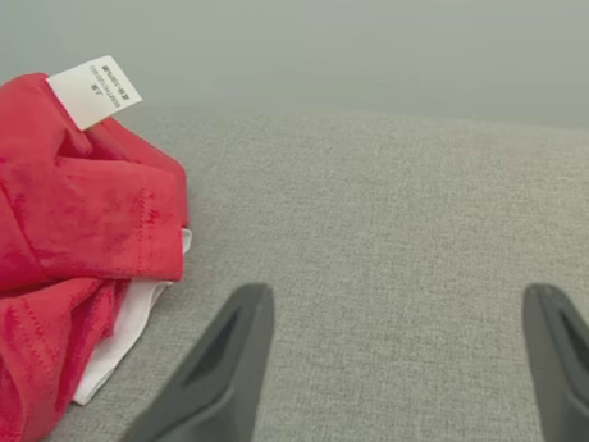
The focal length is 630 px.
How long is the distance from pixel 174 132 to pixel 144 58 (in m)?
0.408

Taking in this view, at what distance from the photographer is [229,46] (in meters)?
0.810

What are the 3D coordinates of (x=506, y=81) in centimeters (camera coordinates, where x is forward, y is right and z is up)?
(75.7, 26.0, 17.2)

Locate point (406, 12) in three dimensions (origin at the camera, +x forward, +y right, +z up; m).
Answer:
(0.744, 0.132, 0.244)

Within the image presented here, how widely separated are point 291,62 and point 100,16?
0.240 meters

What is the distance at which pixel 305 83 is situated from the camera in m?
0.814

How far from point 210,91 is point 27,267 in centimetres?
61.8

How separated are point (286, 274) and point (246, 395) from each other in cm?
21.5

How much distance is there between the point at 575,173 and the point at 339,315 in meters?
0.203

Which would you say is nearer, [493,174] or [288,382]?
[288,382]

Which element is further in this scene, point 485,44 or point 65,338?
point 485,44

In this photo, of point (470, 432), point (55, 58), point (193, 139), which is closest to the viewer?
point (470, 432)

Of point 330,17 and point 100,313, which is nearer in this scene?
point 100,313

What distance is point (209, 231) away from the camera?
1.112 ft

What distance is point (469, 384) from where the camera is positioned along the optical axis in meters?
0.237

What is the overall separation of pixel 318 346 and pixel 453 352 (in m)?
0.057

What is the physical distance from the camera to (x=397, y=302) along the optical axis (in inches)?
11.03

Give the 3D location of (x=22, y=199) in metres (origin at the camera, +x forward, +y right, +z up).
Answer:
(0.258, -0.104, 0.008)

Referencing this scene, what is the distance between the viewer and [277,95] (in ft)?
2.713

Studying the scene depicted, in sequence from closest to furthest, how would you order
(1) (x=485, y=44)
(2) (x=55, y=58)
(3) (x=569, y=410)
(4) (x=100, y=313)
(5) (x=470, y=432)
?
(3) (x=569, y=410) → (5) (x=470, y=432) → (4) (x=100, y=313) → (1) (x=485, y=44) → (2) (x=55, y=58)

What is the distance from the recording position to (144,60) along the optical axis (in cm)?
84.2

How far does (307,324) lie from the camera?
0.271 m

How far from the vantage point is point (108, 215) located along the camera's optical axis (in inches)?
10.67
